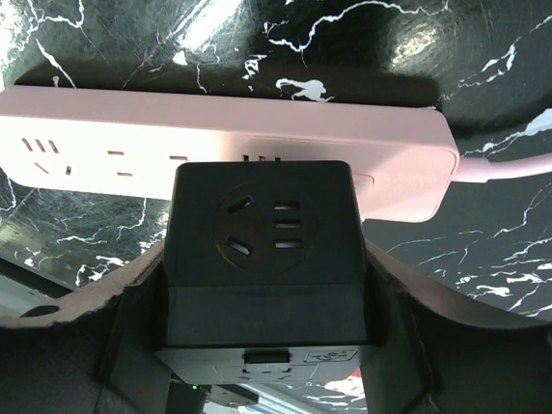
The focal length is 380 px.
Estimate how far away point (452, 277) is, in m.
0.24
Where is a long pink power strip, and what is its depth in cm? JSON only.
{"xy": [121, 143], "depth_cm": 15.6}
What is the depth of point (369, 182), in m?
0.15
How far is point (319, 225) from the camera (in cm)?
11.0
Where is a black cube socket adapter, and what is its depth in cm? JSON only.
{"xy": [263, 254], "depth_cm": 10.5}
